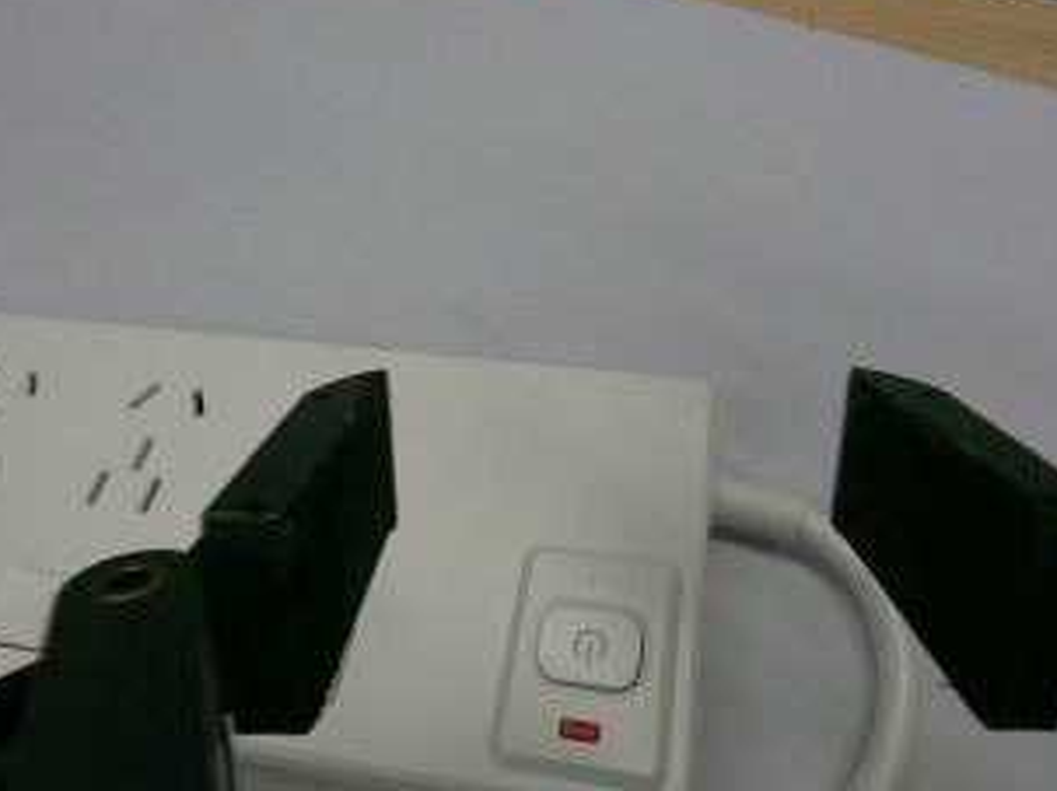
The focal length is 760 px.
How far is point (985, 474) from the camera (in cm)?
7.3
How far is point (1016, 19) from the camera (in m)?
0.305
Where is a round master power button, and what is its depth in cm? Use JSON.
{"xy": [586, 642], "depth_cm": 13.2}
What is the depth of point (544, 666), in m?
0.130
